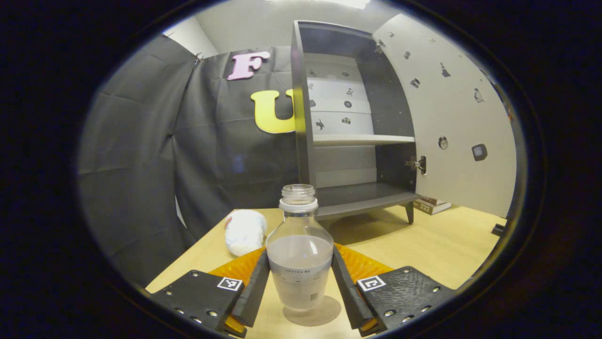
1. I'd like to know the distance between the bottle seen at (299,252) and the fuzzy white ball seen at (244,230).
about 30 centimetres
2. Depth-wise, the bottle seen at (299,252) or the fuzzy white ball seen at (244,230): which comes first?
the bottle
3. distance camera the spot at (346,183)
about 62 centimetres
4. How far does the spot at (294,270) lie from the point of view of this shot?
about 9 centimetres
